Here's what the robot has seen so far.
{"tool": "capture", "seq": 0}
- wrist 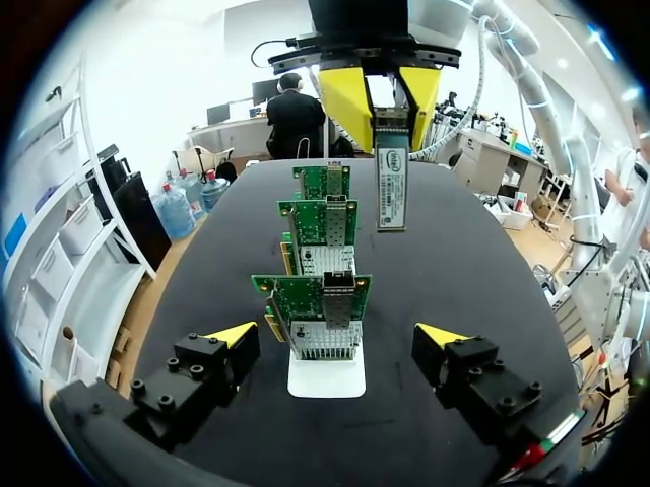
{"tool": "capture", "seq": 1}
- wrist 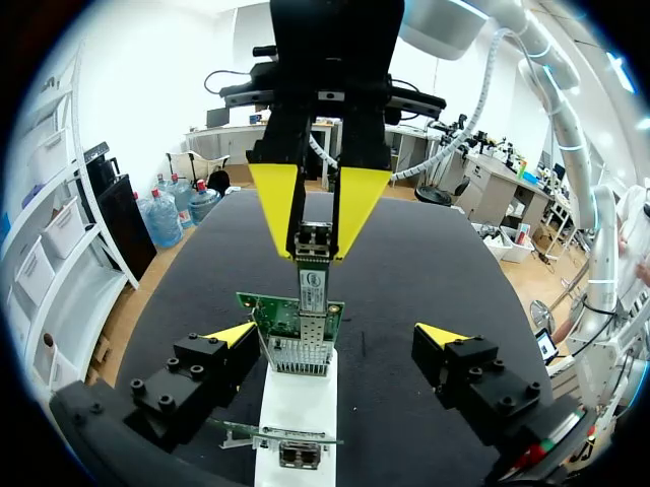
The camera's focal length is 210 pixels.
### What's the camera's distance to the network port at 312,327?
Around 0.14 m

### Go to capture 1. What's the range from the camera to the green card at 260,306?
Around 0.13 m

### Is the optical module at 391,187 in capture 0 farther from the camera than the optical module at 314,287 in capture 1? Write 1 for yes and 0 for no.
0

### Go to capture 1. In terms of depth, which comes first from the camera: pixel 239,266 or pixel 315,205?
Pixel 239,266

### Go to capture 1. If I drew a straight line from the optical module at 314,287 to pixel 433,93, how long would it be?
Around 3.05 m

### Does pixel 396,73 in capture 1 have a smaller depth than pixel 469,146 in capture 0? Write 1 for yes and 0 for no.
0

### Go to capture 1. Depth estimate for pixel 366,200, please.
Around 0.11 m

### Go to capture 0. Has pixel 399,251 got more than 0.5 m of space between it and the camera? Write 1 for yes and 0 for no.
0

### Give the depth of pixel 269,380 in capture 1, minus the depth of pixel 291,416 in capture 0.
0.03 m

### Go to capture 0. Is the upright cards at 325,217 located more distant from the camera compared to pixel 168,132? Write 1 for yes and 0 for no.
0

